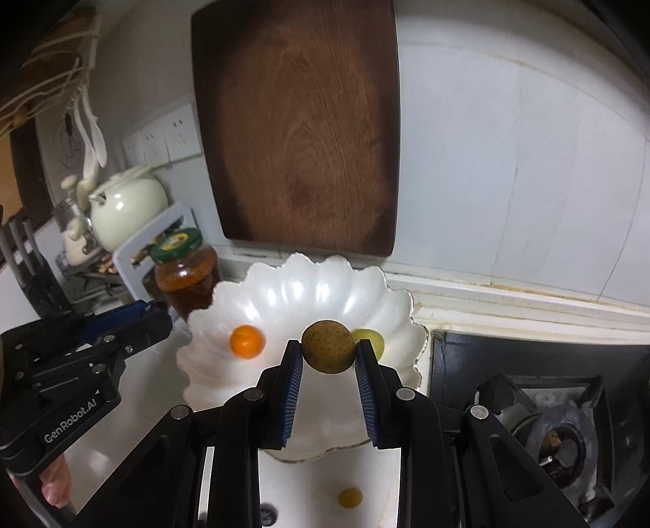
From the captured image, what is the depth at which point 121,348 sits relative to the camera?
9.1cm

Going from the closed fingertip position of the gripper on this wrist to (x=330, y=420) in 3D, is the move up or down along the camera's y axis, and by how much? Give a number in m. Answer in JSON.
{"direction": "down", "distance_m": 0.112}

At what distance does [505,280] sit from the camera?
305mm

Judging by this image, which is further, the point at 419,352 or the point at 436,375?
the point at 436,375

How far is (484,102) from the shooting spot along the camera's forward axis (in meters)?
0.181

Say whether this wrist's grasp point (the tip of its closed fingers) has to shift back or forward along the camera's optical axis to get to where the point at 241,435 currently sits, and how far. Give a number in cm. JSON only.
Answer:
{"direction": "back", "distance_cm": 7.1}

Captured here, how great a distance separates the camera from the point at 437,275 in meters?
0.343

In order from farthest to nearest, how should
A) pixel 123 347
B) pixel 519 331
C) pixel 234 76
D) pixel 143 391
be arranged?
pixel 519 331
pixel 143 391
pixel 234 76
pixel 123 347

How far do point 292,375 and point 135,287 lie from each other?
1.072 feet

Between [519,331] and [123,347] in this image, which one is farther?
[519,331]

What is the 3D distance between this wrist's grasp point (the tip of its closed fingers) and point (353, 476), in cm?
17.1

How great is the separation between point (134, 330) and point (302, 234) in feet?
0.832

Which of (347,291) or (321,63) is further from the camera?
(347,291)

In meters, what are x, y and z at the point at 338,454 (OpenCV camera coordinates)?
(0.010, 0.179, 0.212)

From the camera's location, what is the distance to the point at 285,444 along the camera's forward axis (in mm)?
66

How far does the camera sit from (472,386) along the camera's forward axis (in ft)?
0.809

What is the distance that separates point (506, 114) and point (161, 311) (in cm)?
36.6

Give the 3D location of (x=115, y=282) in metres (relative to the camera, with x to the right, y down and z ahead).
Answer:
(-0.335, 0.005, 0.290)

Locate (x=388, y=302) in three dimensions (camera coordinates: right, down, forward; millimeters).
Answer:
(78, 30, 315)

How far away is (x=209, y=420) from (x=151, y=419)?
0.295 m

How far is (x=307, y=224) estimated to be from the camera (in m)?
0.321

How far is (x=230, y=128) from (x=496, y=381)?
42.5 centimetres

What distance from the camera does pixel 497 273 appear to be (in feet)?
1.000

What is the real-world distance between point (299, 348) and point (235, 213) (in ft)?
0.968

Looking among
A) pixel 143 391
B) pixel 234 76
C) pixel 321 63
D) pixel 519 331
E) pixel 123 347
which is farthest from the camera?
pixel 519 331

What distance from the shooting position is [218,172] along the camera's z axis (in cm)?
31.1

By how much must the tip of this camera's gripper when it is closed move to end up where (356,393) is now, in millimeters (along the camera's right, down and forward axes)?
(30, 91, 129)
